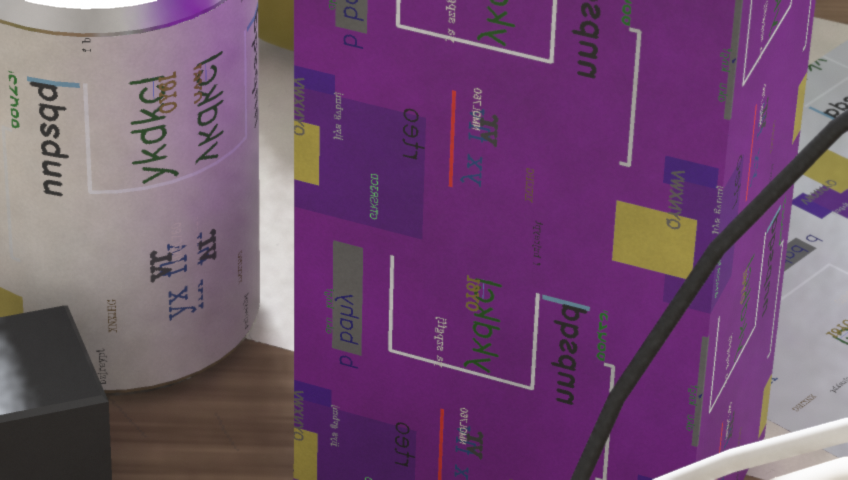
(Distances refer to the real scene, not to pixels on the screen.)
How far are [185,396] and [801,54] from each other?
179 mm

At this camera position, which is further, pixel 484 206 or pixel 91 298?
pixel 91 298

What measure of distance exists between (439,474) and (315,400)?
0.108ft

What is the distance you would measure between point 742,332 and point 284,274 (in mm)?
152

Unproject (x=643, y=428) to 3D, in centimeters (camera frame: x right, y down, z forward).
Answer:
(4.8, 4.1, 66.7)

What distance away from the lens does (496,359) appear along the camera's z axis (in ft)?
2.21

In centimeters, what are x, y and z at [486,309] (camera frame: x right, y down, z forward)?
(1.4, 1.5, 66.6)

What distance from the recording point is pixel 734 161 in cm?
62.9

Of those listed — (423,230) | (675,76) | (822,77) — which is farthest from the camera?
(822,77)

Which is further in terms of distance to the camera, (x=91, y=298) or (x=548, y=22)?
(x=91, y=298)

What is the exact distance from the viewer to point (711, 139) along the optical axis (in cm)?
61.9

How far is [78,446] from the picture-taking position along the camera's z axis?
0.69 m

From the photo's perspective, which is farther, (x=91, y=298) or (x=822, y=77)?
(x=822, y=77)

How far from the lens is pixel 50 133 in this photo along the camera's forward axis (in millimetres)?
699

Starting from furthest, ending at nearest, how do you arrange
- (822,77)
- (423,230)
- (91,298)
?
(822,77)
(91,298)
(423,230)

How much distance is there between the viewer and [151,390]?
74.8cm

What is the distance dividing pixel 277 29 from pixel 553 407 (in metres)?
0.21

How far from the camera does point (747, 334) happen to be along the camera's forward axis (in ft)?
2.26

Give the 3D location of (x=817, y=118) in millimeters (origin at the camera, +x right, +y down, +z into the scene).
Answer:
(109, -34, 855)

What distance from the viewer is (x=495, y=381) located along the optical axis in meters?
0.68

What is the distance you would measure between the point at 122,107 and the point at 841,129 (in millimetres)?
199

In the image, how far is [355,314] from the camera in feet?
2.23

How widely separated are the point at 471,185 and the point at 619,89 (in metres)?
0.04
